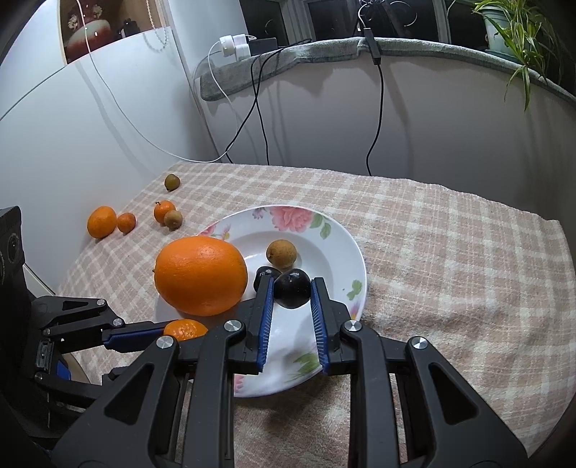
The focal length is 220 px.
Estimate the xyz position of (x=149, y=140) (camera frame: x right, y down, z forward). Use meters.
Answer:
(-0.349, -0.217, 0.444)

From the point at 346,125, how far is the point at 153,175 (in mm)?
473

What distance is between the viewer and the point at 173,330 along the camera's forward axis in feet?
0.335

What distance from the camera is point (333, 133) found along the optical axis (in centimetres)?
41.9

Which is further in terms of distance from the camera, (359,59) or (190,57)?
(190,57)

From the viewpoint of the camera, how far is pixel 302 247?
0.200m

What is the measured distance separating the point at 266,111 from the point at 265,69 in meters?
0.106

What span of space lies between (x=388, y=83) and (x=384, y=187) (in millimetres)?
201

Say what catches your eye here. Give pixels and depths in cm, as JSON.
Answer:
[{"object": "dark plum-like fruit", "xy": [292, 288], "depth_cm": 11.6}, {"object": "counter", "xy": [450, 252], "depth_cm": 17.1}, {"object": "brown longan", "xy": [281, 254], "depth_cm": 18.7}]

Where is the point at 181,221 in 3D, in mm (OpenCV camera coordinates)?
(-157, -8, 296)

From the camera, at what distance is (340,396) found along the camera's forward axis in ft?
0.367

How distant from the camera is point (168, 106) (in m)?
0.455

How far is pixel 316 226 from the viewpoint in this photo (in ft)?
0.653

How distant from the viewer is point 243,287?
162 millimetres

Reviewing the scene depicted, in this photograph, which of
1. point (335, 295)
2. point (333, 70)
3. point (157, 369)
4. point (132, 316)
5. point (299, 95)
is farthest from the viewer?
point (299, 95)

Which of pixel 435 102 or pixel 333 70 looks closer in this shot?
pixel 435 102

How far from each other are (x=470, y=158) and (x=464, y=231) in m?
0.223

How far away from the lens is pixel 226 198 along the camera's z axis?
1.048 ft
